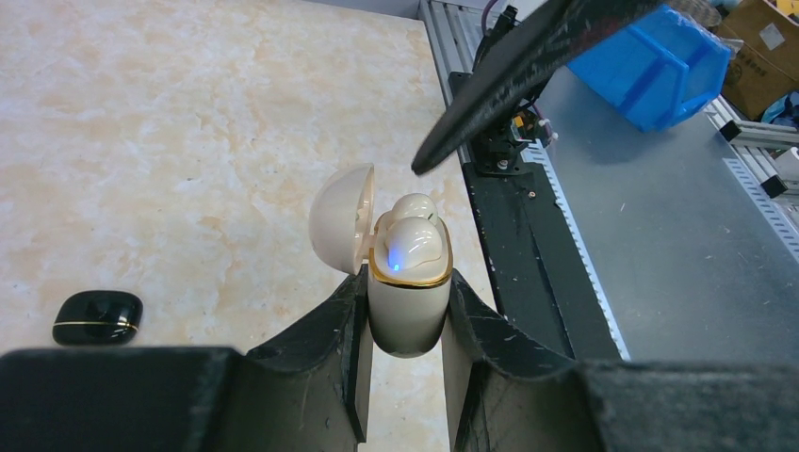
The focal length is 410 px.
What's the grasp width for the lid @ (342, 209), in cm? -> 1.6 centimetres.
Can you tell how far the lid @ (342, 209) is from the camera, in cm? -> 10.5 centimetres.
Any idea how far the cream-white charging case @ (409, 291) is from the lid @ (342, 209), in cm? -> 2.7 centimetres.
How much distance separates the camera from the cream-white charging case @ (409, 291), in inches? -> 3.9 inches.
